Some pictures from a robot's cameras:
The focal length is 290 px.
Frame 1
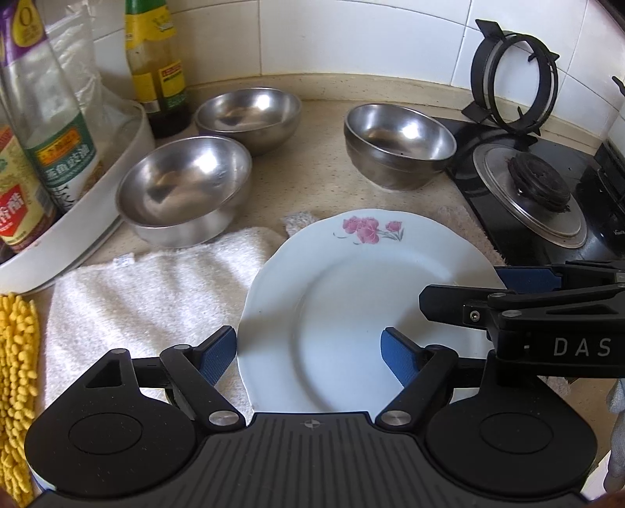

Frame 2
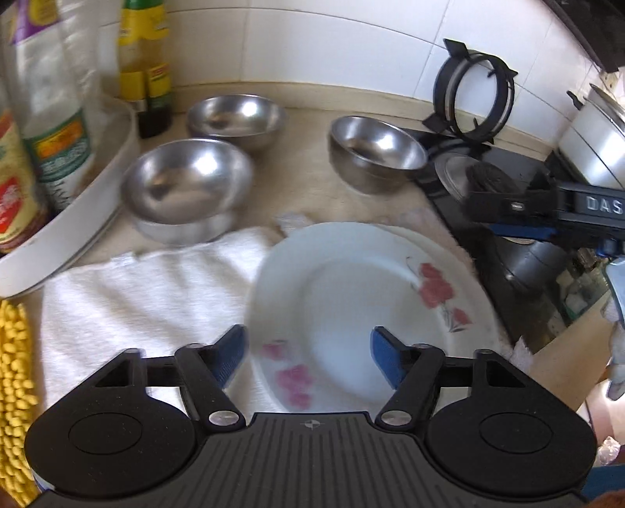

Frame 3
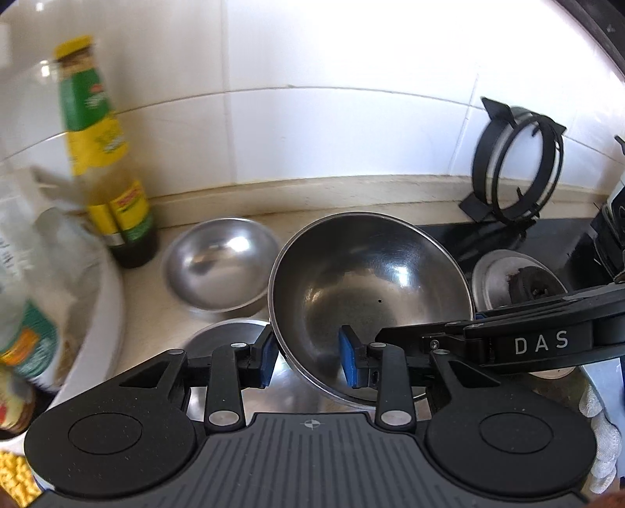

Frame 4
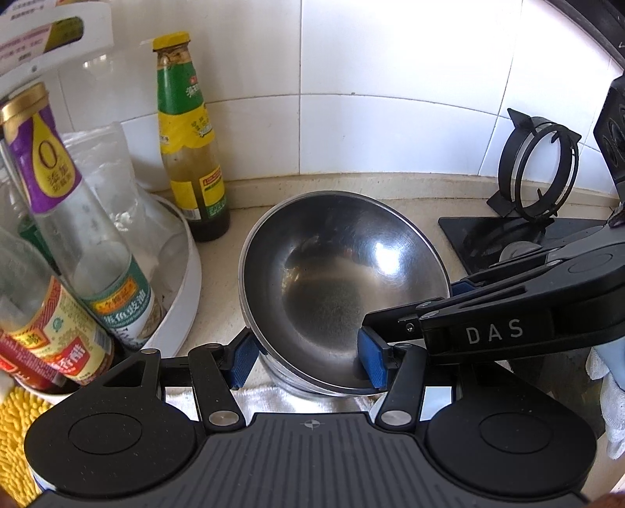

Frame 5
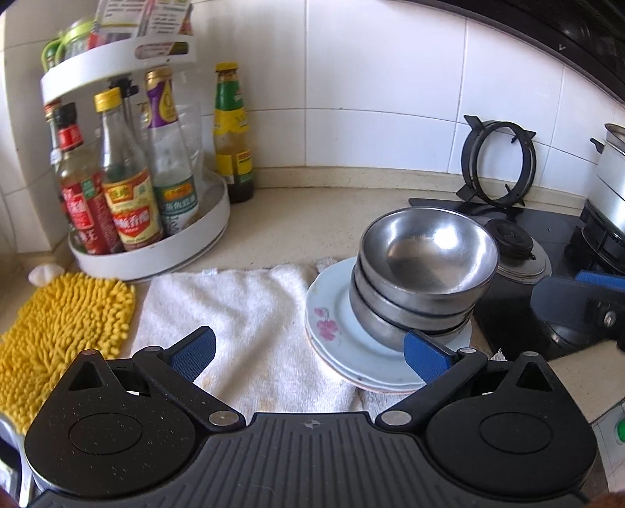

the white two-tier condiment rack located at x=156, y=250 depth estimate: 34.6 cm
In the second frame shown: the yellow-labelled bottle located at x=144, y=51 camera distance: 22.3 cm
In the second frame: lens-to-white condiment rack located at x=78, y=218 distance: 18.0 cm
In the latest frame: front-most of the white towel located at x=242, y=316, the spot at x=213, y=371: the spot at x=213, y=371
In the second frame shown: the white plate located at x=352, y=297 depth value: 15.6 cm
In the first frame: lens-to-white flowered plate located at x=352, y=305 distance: 16.5 cm
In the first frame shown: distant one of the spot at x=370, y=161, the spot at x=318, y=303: the spot at x=370, y=161
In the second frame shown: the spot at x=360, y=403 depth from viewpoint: 14.5 cm
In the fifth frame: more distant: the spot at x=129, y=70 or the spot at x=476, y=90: the spot at x=476, y=90
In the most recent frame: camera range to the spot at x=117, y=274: 33.9 cm
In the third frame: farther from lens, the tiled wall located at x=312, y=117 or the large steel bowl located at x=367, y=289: the tiled wall
